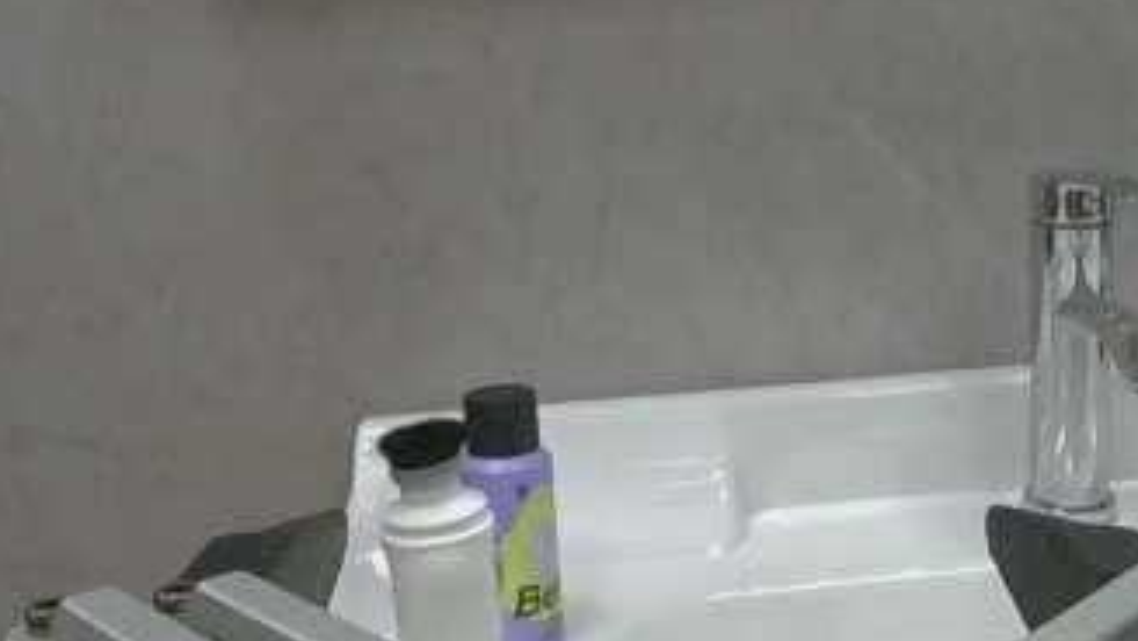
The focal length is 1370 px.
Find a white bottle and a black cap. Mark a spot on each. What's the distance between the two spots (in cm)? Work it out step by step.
White bottle: at (436, 531), depth ~ 45.2 cm
Black cap: at (506, 409), depth ~ 60.8 cm
Gap in the image plane ~ 2.2 cm
Depth gap = 60.8 - 45.2 = 15.6 cm
Total distance = sqrt(gap in the image plane**2 + depth gap**2) = sqrt(2.2**2 + 15.6**2) = 15.8 cm
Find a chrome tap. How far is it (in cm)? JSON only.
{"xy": [1087, 343], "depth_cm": 71.3}
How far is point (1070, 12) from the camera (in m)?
0.780
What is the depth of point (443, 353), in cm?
79.6
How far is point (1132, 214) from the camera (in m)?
0.797
